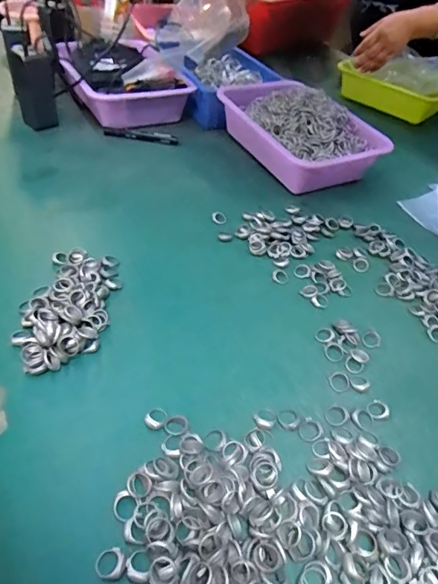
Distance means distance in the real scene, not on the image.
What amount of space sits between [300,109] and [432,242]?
0.344m

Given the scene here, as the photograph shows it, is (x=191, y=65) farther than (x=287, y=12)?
No

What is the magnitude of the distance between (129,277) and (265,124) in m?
0.403

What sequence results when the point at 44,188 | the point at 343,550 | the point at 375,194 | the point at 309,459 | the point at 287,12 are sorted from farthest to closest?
the point at 287,12 > the point at 375,194 > the point at 44,188 > the point at 309,459 > the point at 343,550

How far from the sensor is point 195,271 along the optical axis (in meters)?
0.598

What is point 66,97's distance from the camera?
917 mm

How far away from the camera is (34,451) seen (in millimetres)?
397

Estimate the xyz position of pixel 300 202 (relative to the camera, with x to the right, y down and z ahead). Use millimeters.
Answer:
(140, -153, 748)

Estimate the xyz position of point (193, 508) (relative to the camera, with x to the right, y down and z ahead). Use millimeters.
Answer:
(-22, 183, 369)

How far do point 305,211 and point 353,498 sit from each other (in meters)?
0.466

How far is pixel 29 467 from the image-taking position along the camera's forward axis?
38.7 centimetres

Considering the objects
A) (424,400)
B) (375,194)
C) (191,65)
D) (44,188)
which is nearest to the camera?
(424,400)

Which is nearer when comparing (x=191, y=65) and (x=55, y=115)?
(x=55, y=115)

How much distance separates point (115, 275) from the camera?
0.578m

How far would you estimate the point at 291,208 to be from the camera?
2.401ft

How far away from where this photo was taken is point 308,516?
14.85 inches

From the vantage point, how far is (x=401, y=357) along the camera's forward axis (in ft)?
1.739

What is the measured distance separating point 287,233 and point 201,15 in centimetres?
88.0

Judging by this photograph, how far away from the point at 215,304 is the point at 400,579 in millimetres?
334

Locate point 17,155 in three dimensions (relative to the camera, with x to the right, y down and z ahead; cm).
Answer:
(-35.4, -24.0, 76.6)

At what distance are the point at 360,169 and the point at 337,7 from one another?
88.9 cm

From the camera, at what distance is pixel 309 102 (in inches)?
32.65

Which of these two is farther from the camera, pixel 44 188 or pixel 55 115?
pixel 55 115
